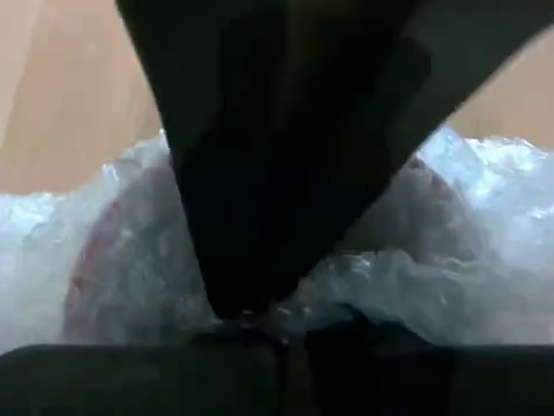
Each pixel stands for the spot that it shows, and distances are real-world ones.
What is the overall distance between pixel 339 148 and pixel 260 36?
0.02 m

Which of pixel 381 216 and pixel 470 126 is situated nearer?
pixel 381 216

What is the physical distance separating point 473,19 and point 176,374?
0.05 m

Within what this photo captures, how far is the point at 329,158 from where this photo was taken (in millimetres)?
54

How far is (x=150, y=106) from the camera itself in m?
0.15

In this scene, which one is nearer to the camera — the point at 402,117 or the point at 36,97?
the point at 402,117

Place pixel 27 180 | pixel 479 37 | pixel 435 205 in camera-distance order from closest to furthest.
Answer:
pixel 479 37 → pixel 435 205 → pixel 27 180

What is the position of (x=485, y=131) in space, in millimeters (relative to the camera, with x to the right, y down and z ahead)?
(96, -35, 173)

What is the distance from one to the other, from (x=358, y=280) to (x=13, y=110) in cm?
15.0

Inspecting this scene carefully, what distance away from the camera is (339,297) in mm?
78

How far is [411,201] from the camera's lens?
9.2 centimetres

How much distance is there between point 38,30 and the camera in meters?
0.15

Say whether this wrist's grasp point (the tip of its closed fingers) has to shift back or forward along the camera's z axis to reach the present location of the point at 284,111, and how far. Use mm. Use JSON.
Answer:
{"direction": "back", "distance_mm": 63}

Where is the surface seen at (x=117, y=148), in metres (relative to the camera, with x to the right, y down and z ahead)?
(-0.066, -0.024, 0.152)

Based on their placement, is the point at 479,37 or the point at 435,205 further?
the point at 435,205

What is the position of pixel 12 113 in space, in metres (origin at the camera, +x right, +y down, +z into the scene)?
(-0.106, -0.038, 0.147)

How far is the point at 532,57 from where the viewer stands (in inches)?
6.91

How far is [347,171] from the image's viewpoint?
0.06 meters

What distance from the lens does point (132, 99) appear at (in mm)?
153

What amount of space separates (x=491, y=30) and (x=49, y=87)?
16.0cm

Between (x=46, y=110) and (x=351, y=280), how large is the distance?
13.9 centimetres

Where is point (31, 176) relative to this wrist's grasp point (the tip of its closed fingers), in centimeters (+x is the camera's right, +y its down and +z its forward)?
(-10.8, -3.2, 3.9)

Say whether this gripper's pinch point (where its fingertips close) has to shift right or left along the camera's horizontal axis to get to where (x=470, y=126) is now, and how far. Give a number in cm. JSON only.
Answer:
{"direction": "right", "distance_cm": 8.0}

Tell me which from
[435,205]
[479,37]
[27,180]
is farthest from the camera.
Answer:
[27,180]

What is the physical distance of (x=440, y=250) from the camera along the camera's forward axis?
9.3cm

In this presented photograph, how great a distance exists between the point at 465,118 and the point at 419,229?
105mm

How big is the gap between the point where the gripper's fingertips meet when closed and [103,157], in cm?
9.9
